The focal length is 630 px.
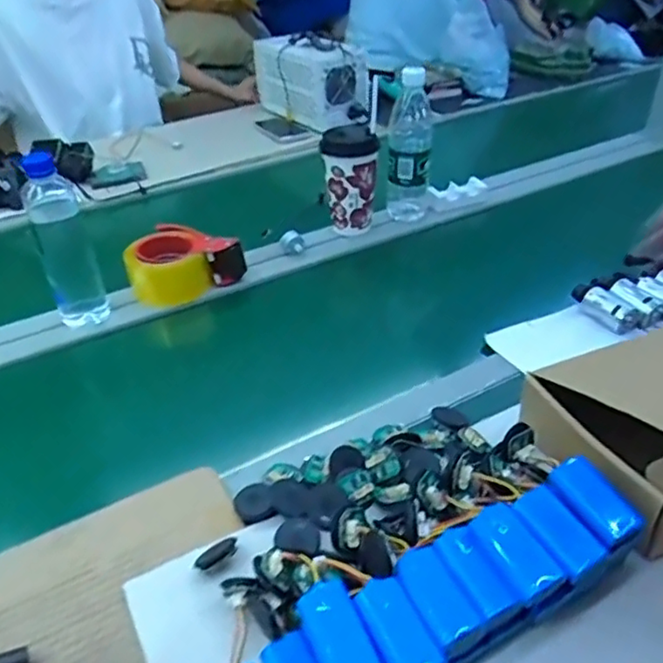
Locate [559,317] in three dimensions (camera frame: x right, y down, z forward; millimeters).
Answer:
(285, -18, 780)

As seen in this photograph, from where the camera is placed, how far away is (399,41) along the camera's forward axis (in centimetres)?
181.5

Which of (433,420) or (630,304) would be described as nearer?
(433,420)

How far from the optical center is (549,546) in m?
0.448

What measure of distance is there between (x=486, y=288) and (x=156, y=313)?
2.650ft

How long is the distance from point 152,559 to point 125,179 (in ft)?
2.739

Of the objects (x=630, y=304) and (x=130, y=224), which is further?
(x=130, y=224)

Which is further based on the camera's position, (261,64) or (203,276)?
(261,64)

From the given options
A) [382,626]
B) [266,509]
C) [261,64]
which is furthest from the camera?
[261,64]

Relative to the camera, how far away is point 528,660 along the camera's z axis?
44.4 cm

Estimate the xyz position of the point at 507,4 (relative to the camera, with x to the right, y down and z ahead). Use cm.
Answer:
(54.9, -102.0, 195.1)

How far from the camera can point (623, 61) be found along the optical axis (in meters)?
1.595

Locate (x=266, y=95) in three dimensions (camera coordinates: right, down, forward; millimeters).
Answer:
(-150, -543, 1438)

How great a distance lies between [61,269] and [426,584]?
56.7cm

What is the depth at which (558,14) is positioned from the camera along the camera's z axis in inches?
65.52

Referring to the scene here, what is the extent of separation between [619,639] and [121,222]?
89.3 centimetres

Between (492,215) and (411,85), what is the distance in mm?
322

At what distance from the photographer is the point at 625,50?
162.6cm

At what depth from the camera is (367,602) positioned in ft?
1.441

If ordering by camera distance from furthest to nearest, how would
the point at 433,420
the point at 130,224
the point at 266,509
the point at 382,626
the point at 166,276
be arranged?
1. the point at 130,224
2. the point at 166,276
3. the point at 433,420
4. the point at 266,509
5. the point at 382,626

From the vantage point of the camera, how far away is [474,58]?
1.568 m

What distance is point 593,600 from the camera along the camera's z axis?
47.5 centimetres

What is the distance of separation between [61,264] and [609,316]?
2.174 feet
